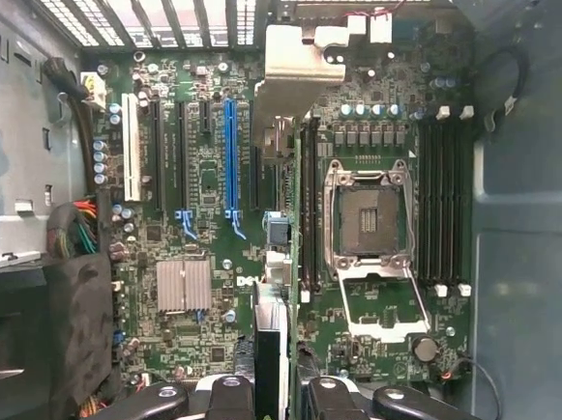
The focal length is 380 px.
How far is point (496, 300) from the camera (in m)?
0.299
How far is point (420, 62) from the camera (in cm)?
31.8
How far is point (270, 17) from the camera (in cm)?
28.8
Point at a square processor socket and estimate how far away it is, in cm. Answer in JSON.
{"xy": [367, 208], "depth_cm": 32.2}
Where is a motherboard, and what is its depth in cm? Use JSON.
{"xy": [206, 214], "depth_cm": 32.2}
